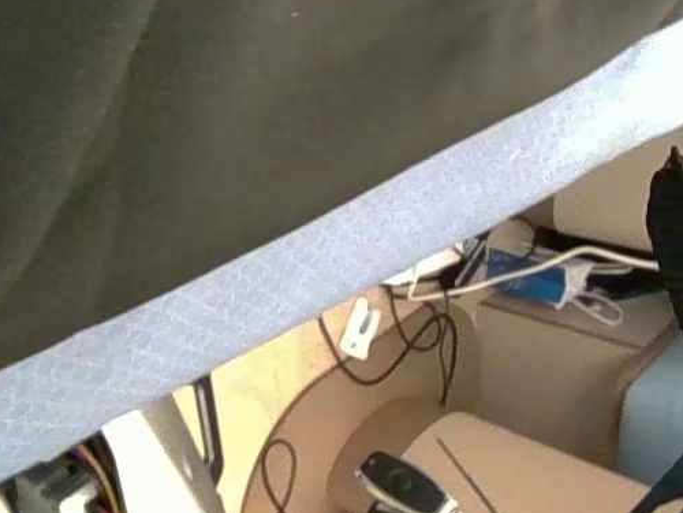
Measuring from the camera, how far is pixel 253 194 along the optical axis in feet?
0.677

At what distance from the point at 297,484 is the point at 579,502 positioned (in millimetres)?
349

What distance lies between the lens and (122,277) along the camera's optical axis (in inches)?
7.34

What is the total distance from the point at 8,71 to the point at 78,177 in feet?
0.115

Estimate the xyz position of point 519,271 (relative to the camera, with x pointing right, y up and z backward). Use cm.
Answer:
(26.5, -2.0, -142.8)

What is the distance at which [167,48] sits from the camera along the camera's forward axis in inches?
6.49

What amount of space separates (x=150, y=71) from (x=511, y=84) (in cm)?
14.8

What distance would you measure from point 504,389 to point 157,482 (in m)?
0.816

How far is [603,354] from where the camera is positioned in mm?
1372

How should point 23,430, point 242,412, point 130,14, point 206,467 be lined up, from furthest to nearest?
1. point 242,412
2. point 206,467
3. point 23,430
4. point 130,14

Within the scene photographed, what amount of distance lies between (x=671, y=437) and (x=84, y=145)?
1322mm

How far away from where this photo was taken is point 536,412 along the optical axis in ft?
4.759

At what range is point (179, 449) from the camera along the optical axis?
778 millimetres

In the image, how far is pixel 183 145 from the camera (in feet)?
0.591

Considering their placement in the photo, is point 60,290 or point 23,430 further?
point 23,430

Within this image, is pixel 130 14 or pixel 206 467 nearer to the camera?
pixel 130 14

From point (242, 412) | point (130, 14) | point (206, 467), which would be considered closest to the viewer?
point (130, 14)

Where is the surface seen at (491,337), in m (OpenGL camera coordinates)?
(0.225, -0.122, -1.456)

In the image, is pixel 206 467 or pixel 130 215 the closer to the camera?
pixel 130 215

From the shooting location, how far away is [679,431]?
1.335 m

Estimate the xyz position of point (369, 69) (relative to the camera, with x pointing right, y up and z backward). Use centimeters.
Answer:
(0.6, 4.6, -22.2)

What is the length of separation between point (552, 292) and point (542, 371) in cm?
12.2

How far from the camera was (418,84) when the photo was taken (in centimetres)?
24.0
